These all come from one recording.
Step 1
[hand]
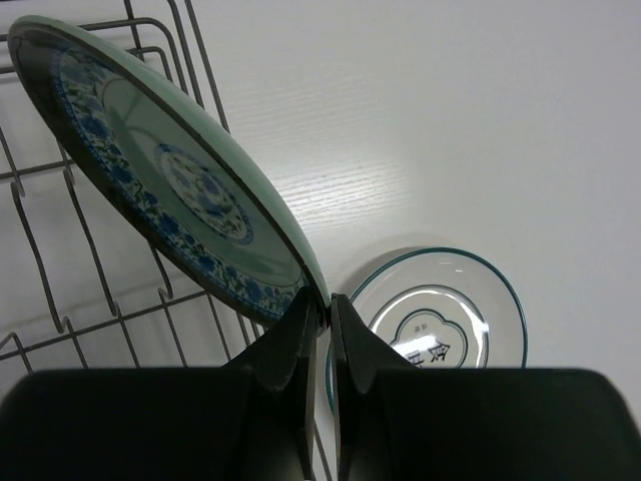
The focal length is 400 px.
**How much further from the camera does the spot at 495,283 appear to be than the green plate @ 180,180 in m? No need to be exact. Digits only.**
0.21

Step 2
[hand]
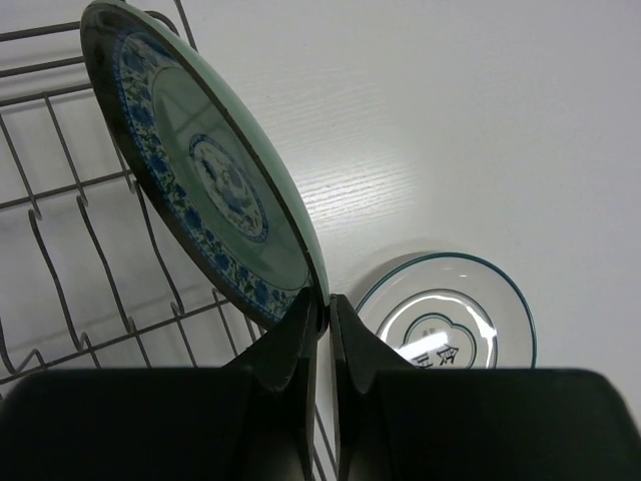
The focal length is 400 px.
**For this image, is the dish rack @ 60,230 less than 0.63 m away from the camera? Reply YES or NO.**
YES

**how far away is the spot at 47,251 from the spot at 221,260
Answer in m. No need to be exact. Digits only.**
0.15

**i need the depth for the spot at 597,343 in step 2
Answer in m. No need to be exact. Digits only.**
0.42

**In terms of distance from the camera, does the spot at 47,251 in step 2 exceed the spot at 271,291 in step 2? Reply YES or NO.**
YES

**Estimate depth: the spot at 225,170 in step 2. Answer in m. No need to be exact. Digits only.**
0.18

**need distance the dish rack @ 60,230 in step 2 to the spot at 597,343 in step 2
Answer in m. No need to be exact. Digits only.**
0.51

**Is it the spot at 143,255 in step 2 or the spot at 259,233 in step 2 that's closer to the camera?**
spot at 259,233 in step 2

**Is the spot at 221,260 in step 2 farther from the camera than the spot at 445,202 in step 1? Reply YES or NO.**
NO

